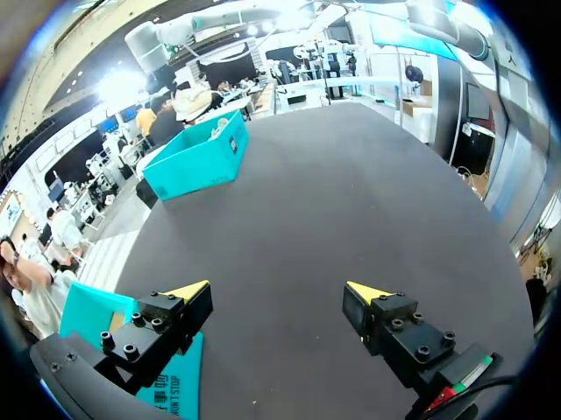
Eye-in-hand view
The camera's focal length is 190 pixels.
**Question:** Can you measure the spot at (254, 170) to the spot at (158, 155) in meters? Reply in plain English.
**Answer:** roughly 0.386 metres

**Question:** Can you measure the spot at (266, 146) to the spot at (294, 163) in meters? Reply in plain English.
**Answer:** roughly 0.189 metres

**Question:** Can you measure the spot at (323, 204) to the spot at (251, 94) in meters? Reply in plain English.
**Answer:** roughly 3.656 metres

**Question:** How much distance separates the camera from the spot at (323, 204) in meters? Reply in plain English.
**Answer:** About 0.372 metres from the camera.

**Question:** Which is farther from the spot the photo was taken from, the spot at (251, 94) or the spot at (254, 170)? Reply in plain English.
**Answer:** The spot at (251, 94) is further away.

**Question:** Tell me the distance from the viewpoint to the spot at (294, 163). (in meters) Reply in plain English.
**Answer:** Looks like 0.515 metres.

